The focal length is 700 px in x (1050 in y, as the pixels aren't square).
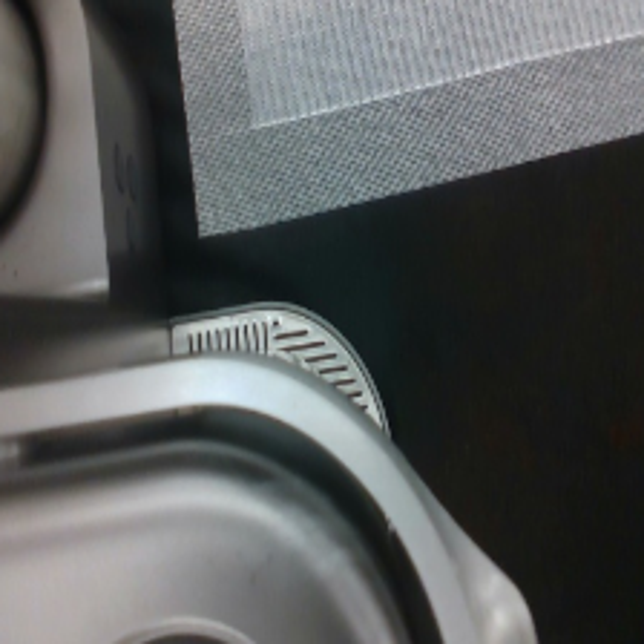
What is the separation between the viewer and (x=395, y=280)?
450 millimetres

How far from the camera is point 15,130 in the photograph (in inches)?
12.06

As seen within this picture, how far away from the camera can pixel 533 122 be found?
0.453m

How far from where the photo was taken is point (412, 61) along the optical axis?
453 millimetres

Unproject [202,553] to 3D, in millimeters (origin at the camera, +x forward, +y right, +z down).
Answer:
(144, -26, 31)

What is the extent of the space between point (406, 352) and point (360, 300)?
37 mm

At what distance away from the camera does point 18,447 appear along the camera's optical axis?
6.26 inches

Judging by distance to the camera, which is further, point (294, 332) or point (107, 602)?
point (294, 332)

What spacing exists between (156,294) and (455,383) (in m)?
0.189

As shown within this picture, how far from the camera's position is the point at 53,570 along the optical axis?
0.144 metres

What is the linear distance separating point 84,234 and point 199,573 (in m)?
0.200

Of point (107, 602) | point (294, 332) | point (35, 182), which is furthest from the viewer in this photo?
point (294, 332)

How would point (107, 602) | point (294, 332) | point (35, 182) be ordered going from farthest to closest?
point (294, 332), point (35, 182), point (107, 602)

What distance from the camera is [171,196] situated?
446 millimetres

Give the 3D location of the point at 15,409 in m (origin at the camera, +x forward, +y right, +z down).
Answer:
(0.157, -0.070, 0.013)

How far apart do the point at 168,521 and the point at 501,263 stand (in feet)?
1.124

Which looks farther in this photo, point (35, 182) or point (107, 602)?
point (35, 182)

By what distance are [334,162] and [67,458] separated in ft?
1.030

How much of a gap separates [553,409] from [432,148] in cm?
13.5

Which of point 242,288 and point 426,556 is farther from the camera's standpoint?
point 242,288

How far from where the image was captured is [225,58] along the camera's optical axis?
45.1cm

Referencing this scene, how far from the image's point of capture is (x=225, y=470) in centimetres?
14.8

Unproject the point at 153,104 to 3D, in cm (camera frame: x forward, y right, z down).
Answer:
(44.9, -11.3, -9.2)
